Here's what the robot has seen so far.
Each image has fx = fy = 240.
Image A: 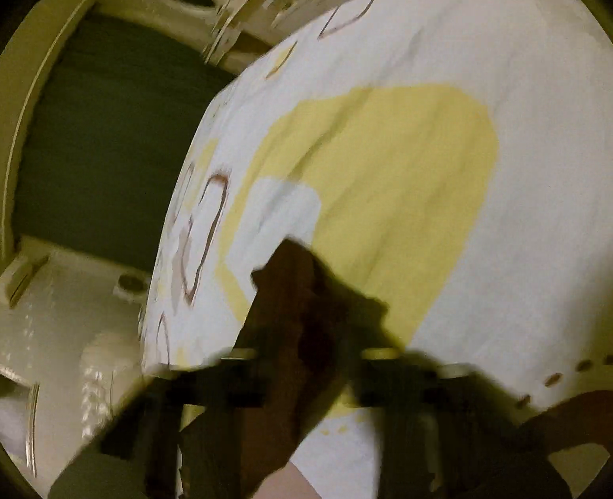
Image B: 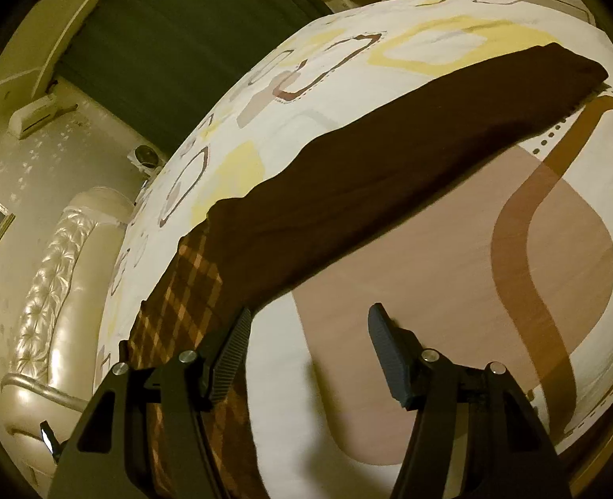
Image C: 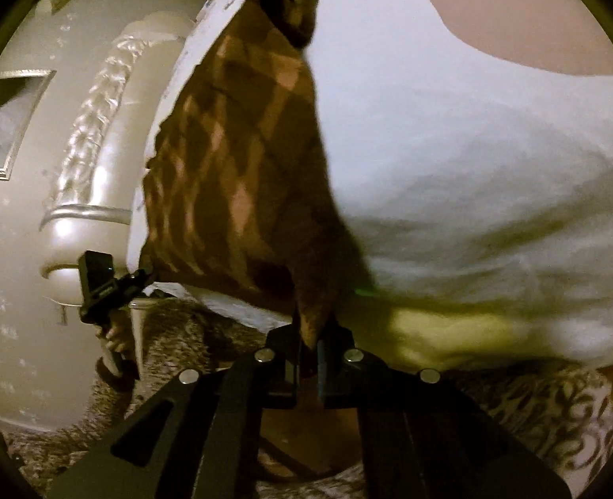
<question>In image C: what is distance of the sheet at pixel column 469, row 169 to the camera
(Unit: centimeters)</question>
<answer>6.4 centimeters</answer>
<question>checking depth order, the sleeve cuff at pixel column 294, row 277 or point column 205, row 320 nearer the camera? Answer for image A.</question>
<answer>the sleeve cuff at pixel column 294, row 277</answer>
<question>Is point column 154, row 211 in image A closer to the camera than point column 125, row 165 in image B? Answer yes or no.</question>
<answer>no</answer>
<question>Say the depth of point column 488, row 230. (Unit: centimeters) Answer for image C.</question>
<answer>6.7 centimeters</answer>
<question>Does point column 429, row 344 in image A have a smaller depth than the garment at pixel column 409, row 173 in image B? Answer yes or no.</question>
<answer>yes</answer>
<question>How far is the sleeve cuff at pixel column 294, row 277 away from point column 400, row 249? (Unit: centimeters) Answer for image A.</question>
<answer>6.7 centimeters</answer>
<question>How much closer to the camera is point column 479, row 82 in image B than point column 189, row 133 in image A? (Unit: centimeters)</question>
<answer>209.2 centimeters</answer>
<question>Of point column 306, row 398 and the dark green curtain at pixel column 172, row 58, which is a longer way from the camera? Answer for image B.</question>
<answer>the dark green curtain at pixel column 172, row 58</answer>
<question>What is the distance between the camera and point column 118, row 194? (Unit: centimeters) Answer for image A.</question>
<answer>206.4 centimeters</answer>
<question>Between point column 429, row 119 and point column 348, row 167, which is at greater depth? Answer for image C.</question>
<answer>point column 348, row 167</answer>
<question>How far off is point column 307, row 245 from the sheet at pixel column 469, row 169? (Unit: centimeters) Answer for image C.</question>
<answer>8.3 centimeters</answer>
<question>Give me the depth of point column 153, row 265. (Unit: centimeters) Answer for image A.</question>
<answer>260.0 centimeters</answer>
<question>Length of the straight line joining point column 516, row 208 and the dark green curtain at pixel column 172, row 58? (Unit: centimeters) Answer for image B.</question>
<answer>298.5 centimeters</answer>
